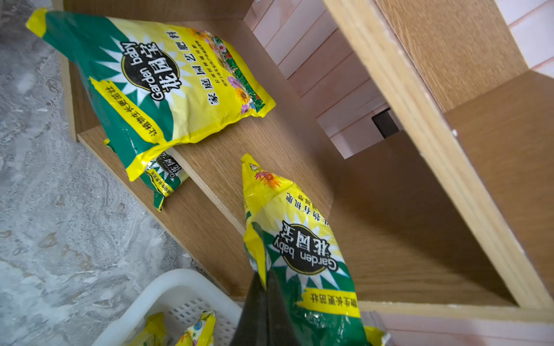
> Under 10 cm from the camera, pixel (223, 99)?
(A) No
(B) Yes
A
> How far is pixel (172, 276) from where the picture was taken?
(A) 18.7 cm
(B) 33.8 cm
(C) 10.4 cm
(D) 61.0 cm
A
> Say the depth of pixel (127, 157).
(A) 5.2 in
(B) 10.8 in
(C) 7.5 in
A
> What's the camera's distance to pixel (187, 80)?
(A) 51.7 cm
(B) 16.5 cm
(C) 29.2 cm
B
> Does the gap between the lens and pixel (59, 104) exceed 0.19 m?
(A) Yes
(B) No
A
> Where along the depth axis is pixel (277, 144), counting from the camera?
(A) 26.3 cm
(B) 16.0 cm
A
